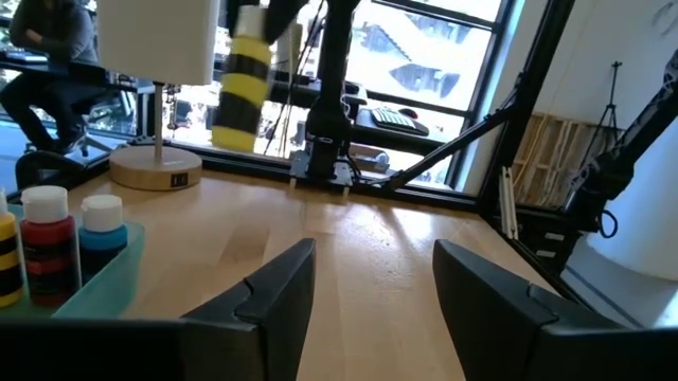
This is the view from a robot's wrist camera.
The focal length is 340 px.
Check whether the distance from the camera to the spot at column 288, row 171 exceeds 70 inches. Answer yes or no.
No

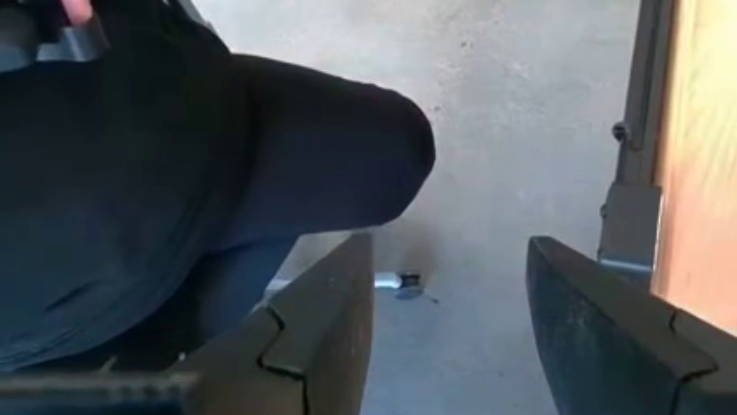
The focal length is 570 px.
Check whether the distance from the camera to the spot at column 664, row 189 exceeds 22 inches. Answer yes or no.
No

